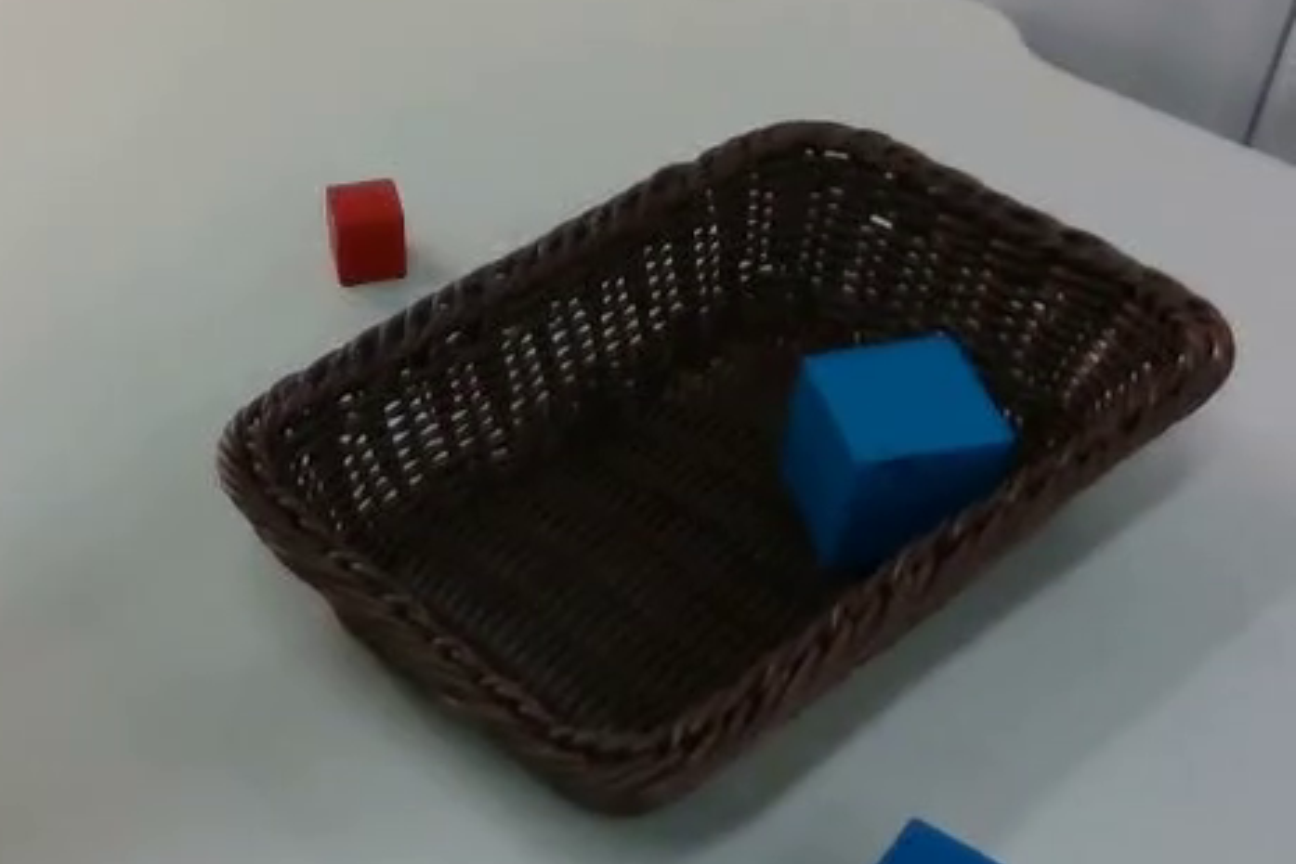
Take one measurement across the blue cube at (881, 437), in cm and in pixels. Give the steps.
Actual span ≈ 6.8 cm
Endpoints: (792, 492), (977, 379)
Span in pixels = √((977 - 792)² + (492 - 379)²) = 217 px
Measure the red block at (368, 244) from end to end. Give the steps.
Actual span ≈ 4.0 cm
Endpoints: (360, 181), (373, 281)
Span in pixels = √((373 - 360)² + (281 - 181)²) = 101 px
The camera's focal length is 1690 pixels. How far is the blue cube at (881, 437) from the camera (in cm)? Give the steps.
Distance = focal length · actual span / span in pixels = 1690 · 6.8 / 217 = 53.0 cm
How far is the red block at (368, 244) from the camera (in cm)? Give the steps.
Distance = focal length · actual span / span in pixels = 1690 · 4.0 / 101 = 66.9 cm
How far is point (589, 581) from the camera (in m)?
0.558
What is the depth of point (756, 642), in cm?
53.7
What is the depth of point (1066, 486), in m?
0.503
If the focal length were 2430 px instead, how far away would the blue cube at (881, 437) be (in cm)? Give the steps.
Distance = focal length · actual span / span in pixels = 2430 · 6.8 / 217 = 76.1 cm
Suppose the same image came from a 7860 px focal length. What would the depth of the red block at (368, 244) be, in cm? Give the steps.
Distance = focal length · actual span / span in pixels = 7860 · 4.0 / 101 = 311.3 cm
